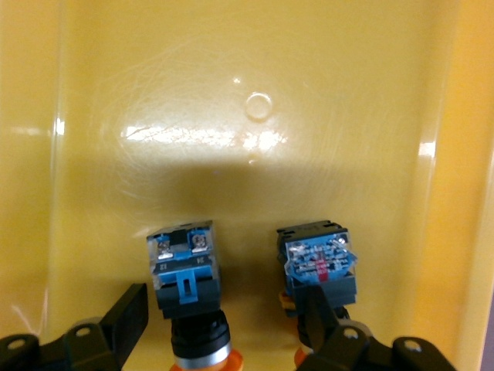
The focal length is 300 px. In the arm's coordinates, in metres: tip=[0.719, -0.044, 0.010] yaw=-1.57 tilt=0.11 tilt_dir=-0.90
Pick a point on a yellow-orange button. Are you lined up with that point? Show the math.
Yellow-orange button: pixel (186, 270)
Spot straight below the gripper: (228, 288)
Gap right in the picture ≈ -0.020 m
Gap up in the picture ≈ 0.023 m
Picture right, in the arm's axes = (cos(yaw), sin(yaw)) = (cos(-1.57), sin(-1.57)) = (0.001, -1.000)
Picture up, in the arm's axes = (-sin(yaw), cos(yaw)) = (1.000, 0.001)
Move = gap right × picture right + gap up × picture up = -0.020 × (0.001, -1.000) + 0.023 × (1.000, 0.001) = (0.023, 0.020) m
Target = tip + move = (0.719, -0.044) + (0.023, 0.020) = (0.742, -0.024) m
Distance to move = √(0.023² + 0.020²) = 0.030 m
Lined up (within 0.02 m)? 0.030 ≥ 0.02, so no
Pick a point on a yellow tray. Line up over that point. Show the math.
Yellow tray: pixel (255, 108)
Spot straight below the gripper: (228, 288)
Gap right in the picture ≈ 0.016 m
Gap up in the picture ≈ 0.103 m
Picture right, in the arm's axes = (cos(yaw), sin(yaw)) = (cos(-1.57), sin(-1.57)) = (0.001, -1.000)
Picture up, in the arm's axes = (-sin(yaw), cos(yaw)) = (1.000, 0.001)
Move = gap right × picture right + gap up × picture up = 0.016 × (0.001, -1.000) + 0.103 × (1.000, 0.001) = (0.103, -0.016) m
Target = tip + move = (0.719, -0.044) + (0.103, -0.016) = (0.822, -0.060) m
Distance to move = √(0.103² + (-0.016)²) = 0.104 m
Lined up to begin with (within 0.02 m)? 0.104 ≥ 0.02, so no
